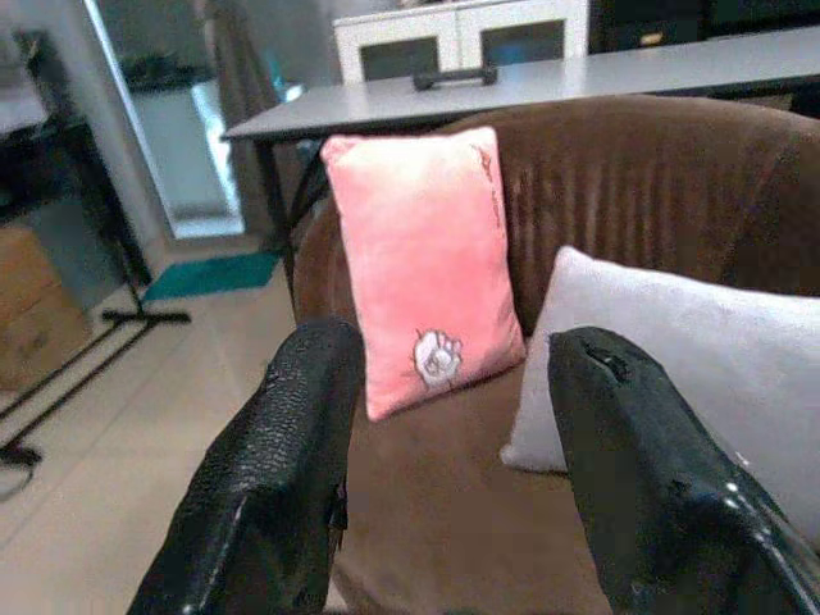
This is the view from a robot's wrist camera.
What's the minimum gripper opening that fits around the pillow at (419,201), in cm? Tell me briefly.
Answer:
Somewhere near 23.1 centimetres.
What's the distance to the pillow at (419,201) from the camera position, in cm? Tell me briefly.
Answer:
That's 68.9 centimetres.
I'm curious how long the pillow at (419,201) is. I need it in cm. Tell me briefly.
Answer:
Roughly 35.4 centimetres.
